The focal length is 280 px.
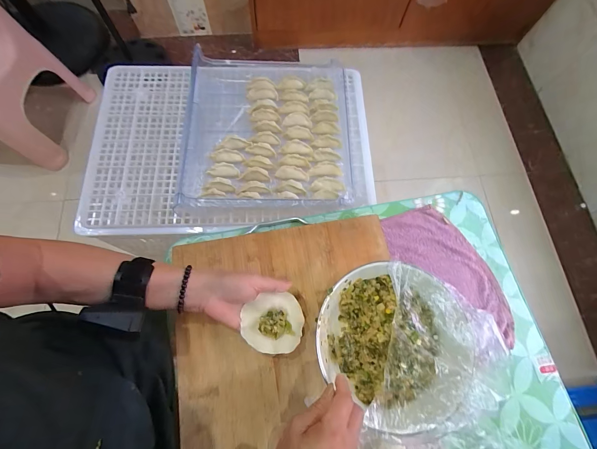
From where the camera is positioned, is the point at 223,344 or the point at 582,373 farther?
the point at 582,373

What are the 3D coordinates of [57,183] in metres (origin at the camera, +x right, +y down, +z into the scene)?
(-0.889, -0.151, 1.038)

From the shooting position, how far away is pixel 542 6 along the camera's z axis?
1.174 meters

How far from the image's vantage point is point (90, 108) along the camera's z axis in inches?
42.55

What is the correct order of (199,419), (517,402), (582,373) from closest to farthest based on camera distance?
(199,419) → (517,402) → (582,373)

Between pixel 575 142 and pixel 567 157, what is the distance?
0.211ft

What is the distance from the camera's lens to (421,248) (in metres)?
0.508

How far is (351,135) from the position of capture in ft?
2.317

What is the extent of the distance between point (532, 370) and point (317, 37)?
4.444 ft

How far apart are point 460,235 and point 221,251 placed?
0.431 meters

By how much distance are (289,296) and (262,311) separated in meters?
0.044

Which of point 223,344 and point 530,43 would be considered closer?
point 223,344

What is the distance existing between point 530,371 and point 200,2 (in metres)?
1.511

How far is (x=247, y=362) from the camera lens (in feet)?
1.377

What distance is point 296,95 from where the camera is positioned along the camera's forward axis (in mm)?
697

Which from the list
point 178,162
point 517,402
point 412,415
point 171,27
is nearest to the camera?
point 412,415

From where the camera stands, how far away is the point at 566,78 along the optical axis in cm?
115.4

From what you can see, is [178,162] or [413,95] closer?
[178,162]

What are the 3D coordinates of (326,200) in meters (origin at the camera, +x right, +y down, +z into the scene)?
(0.058, -0.049, 0.583)

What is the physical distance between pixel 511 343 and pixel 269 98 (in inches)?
27.31

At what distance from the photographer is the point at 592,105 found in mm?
1096

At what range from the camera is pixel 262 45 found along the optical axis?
124.6 cm

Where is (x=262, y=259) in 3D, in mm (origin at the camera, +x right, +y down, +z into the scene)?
(-61, 57, 466)
